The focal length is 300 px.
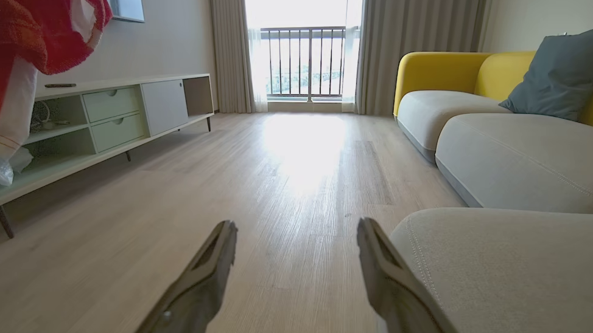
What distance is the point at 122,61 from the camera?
2099 mm

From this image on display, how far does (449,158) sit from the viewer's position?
146.6 centimetres

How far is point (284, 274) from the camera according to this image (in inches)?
35.22

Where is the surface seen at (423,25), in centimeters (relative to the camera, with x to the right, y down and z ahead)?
(137.5, -152.1, 333.6)

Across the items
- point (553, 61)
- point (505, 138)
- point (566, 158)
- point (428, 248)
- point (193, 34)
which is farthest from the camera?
point (193, 34)

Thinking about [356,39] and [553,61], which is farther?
[356,39]

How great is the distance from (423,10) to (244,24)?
6.370ft

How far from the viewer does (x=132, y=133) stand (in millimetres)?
1724

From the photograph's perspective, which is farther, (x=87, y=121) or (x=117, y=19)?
(x=117, y=19)

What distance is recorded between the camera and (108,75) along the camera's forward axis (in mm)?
1963

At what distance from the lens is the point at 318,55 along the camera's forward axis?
144.72 inches

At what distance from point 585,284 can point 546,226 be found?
0.459 feet

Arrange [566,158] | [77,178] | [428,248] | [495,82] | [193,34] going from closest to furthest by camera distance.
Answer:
[428,248], [566,158], [77,178], [495,82], [193,34]

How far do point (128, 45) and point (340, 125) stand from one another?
1.852m

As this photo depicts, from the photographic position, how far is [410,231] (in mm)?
506

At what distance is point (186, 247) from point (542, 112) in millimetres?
1620

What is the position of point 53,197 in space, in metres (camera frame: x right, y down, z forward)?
(-1.194, 0.151, 1.449)

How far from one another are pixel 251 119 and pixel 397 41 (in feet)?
6.010

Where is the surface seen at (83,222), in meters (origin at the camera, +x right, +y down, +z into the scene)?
(-0.874, 0.233, 1.215)

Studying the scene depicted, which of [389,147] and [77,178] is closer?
[77,178]

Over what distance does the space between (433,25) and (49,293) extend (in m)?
3.819

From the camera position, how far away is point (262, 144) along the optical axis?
231.7 cm

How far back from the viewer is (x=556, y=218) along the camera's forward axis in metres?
0.467
